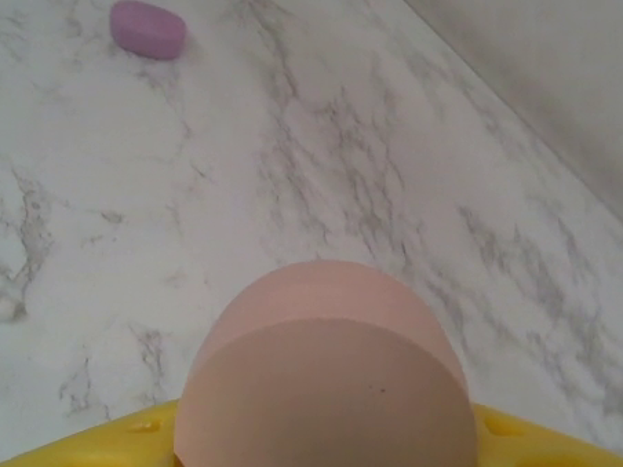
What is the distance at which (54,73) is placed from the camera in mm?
395

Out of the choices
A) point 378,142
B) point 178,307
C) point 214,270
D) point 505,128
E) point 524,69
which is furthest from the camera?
point 524,69

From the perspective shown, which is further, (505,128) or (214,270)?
(505,128)

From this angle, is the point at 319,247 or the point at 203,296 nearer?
the point at 203,296

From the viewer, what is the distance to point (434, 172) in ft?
1.538

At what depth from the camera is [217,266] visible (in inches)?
13.61

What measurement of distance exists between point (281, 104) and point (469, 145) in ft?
0.610

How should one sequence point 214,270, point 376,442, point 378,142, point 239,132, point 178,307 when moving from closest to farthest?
point 376,442, point 178,307, point 214,270, point 239,132, point 378,142

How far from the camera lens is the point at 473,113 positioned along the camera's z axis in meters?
0.543

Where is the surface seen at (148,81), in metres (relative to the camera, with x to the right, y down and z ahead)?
(-0.128, -0.119, 0.420)

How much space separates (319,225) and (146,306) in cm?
13.6

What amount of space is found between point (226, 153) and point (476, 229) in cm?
21.2

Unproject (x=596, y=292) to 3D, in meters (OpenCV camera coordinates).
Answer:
(0.239, 0.050, 0.446)

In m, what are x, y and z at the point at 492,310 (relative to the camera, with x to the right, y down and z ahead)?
(0.134, 0.057, 0.398)

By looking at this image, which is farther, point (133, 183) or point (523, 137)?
point (523, 137)

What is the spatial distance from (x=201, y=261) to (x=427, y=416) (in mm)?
290

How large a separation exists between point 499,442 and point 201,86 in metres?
0.409

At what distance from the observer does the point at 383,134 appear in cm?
47.7

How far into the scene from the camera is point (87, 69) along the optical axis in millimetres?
407

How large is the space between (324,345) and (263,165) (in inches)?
13.85

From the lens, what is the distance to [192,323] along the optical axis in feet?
1.046

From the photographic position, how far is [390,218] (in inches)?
16.52

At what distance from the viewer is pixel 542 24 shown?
54.7 cm
